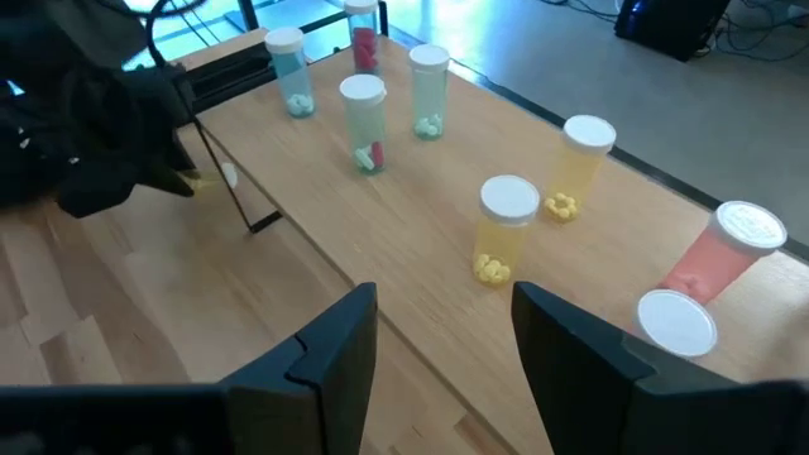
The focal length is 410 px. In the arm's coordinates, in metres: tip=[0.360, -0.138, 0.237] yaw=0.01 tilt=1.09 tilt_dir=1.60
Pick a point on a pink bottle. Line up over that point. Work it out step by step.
Pink bottle: pixel (742, 235)
Where the gripper would land: (443, 417)
Error right in the image ≈ 0.125 m
Error up in the image ≈ 0.052 m
Image right, in the arm's axes = (cos(yaw), sin(yaw)) = (cos(0.01), sin(0.01)) = (1.000, 0.010)
Image up, in the arm's axes = (-sin(yaw), cos(yaw)) = (-0.010, 1.000)
Move = error right · image right + error up · image up = 0.125 · (1.000, 0.010) + 0.052 · (-0.010, 1.000) = (0.124, 0.053) m
Target = tip + move = (0.360, -0.138) + (0.124, 0.053) = (0.484, -0.085) m
Length of the move = √(0.124² + 0.053²) = 0.135 m
Lined up already (within 0.02 m)? 0.135 ≥ 0.02, so no
